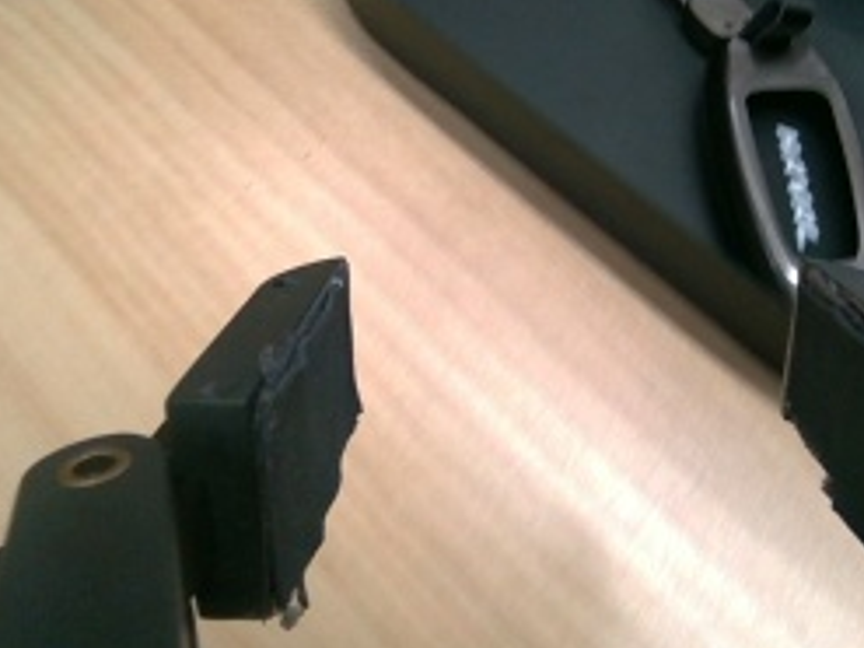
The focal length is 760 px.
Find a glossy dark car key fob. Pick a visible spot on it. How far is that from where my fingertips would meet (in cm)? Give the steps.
Where the fingertips would meet: at (566, 313), depth ≈ 11.2 cm
Glossy dark car key fob: at (781, 145), depth ≈ 21.0 cm
Ahead = object depth - fingertip depth = 21.0 - 11.2 = 9.8 cm
Right of the fingertips ≈ 6.7 cm
Down from the fingertips ≈ -4.1 cm
Straight-line distance = √(ahead² + right² + down²) = √(9.8² + 6.7² + (-4.1)²) = 12.6 cm
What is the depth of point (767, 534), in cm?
18.0
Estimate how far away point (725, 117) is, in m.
0.212
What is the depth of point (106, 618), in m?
0.050
